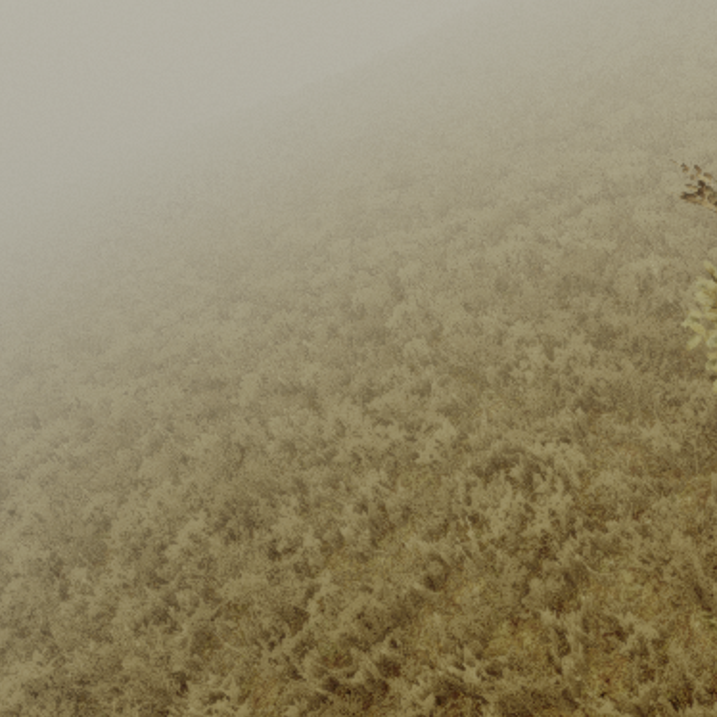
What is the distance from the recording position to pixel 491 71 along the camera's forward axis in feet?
67.4

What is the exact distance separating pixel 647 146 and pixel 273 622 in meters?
10.0

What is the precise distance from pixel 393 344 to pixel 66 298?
1579 centimetres

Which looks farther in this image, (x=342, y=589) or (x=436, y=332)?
(x=436, y=332)

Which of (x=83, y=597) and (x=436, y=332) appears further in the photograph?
(x=436, y=332)

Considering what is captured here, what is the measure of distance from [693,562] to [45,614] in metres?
7.51

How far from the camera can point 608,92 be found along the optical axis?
511 inches

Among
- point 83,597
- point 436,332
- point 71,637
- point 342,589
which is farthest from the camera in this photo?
point 436,332

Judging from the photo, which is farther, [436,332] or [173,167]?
[173,167]

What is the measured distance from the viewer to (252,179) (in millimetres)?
23581

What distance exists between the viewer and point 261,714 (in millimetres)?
5907

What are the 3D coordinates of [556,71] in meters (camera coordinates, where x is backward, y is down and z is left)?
(-15.72, -7.97, -5.51)

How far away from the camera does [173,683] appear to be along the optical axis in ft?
20.6

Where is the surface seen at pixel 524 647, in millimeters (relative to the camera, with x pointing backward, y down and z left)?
(-4775, 2165, -1287)

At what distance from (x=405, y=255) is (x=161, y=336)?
6655 millimetres

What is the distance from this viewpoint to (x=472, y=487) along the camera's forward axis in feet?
19.5

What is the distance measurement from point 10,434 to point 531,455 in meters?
10.6

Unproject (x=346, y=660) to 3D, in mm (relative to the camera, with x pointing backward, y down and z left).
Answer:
(-5912, 2680, 61)

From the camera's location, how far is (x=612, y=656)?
4.68 metres

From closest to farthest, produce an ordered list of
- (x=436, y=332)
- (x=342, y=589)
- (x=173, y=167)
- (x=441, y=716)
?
(x=441, y=716) → (x=342, y=589) → (x=436, y=332) → (x=173, y=167)

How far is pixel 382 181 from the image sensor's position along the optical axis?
15.1 metres

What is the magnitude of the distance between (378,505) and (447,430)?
1192 mm
